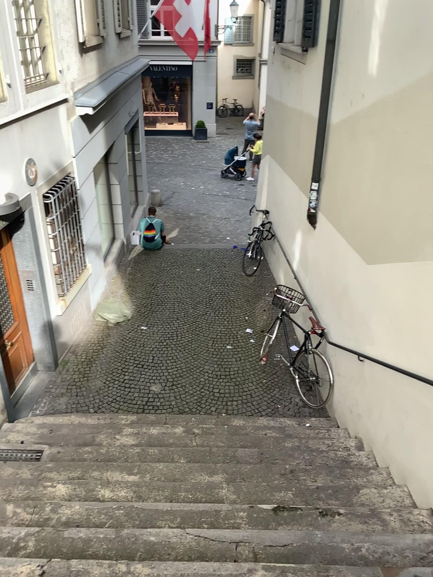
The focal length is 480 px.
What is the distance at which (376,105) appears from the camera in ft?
13.0

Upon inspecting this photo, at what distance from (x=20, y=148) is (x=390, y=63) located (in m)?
3.43

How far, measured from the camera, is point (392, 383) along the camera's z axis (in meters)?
3.88

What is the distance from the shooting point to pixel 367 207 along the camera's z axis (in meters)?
4.24

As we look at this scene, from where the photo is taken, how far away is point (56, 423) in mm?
4688

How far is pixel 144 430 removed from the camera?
4.57 metres

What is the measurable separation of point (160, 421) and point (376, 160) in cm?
321

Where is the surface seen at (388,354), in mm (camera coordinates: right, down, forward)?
(1435, 597, 3992)

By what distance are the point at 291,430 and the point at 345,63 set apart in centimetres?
361

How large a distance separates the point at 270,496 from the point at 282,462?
629 millimetres

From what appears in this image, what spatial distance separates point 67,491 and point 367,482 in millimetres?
2164

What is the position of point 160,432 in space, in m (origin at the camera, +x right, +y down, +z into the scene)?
(-0.52, 1.42, 4.53)

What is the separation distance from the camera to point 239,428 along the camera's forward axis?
472cm

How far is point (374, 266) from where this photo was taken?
165 inches

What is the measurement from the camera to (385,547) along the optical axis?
2.63 metres

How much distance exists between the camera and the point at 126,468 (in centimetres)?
370

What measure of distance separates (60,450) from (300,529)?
2152 mm

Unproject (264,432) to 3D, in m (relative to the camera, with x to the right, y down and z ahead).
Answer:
(0.46, 1.45, 4.60)
